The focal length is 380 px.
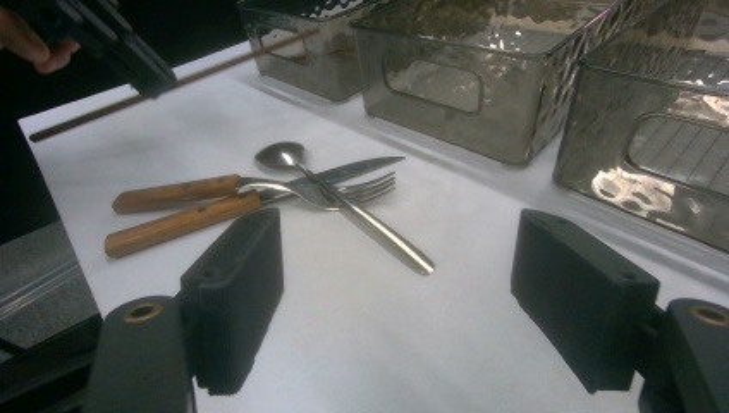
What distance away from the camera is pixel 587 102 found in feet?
0.625

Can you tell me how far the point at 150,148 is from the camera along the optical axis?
0.334 metres

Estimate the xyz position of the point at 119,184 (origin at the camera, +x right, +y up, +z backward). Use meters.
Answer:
(-0.194, 0.017, -0.295)

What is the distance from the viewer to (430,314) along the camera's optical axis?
0.178m

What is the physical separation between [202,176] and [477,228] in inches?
8.24

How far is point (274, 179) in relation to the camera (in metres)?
0.277

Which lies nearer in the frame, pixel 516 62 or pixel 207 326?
pixel 207 326

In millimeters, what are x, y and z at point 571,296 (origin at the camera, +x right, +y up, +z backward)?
(45, -20, -81)

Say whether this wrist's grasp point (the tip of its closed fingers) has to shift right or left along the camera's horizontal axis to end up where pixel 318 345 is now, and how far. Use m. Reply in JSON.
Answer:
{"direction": "left", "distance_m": 0.030}

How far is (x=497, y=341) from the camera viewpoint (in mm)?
164

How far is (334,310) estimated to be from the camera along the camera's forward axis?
186 millimetres

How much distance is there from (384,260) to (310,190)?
0.080m

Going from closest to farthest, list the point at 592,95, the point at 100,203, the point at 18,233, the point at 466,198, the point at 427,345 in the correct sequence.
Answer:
1. the point at 427,345
2. the point at 592,95
3. the point at 466,198
4. the point at 100,203
5. the point at 18,233

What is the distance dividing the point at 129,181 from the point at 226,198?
0.360 feet

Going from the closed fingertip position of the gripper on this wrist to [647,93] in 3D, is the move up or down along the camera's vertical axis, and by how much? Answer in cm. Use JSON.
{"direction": "up", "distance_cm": 5.8}

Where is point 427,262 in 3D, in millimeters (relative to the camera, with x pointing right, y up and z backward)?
(34, -30, -201)

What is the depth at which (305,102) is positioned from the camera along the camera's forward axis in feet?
1.207

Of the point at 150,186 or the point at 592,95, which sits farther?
the point at 150,186

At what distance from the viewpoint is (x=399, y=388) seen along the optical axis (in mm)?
154

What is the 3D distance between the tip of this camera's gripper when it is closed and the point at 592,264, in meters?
0.053

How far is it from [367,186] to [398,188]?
0.069 ft

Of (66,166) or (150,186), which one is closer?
(150,186)

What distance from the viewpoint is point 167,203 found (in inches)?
10.10

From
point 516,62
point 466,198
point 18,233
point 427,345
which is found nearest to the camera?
point 427,345

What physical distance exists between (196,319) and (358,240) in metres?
0.157

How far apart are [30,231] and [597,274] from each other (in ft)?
5.414

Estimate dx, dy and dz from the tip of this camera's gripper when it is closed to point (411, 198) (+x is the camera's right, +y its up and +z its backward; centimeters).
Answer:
(2.2, 1.2, -13.0)
